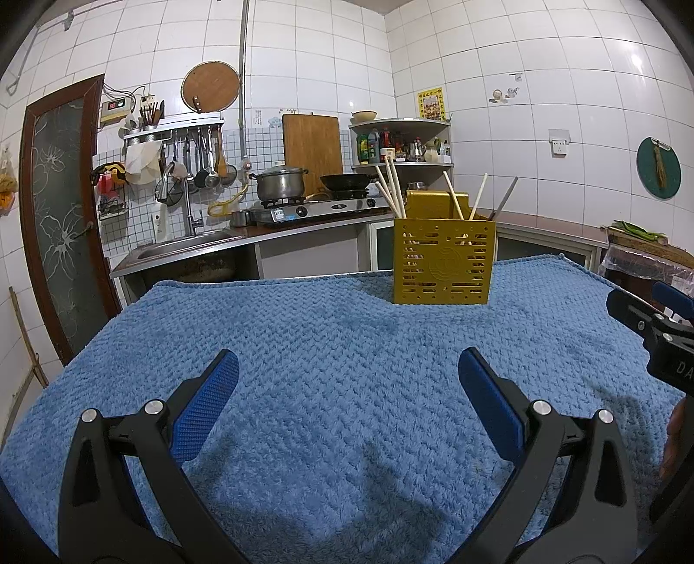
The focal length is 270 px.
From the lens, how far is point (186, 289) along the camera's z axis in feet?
1.612

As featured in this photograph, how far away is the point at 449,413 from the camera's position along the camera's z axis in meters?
0.195

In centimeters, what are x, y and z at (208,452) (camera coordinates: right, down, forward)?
(-11.0, 14.0, 15.9)

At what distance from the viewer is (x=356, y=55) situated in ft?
5.428

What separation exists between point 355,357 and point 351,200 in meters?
1.193

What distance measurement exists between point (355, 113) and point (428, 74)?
736 mm

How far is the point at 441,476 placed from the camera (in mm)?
139

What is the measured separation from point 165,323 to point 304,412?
298mm

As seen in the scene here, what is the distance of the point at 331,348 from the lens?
302mm

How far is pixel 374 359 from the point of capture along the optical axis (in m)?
0.279

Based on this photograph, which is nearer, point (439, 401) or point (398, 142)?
point (439, 401)

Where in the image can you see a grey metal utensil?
[505,196]

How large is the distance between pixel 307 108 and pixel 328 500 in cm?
196.5

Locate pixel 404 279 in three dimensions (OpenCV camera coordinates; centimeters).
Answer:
(8.4, 0.3, 39.2)

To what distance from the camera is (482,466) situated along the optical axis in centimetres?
13.8

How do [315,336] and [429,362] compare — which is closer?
[429,362]

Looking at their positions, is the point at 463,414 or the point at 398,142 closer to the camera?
the point at 463,414

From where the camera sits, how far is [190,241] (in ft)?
3.626
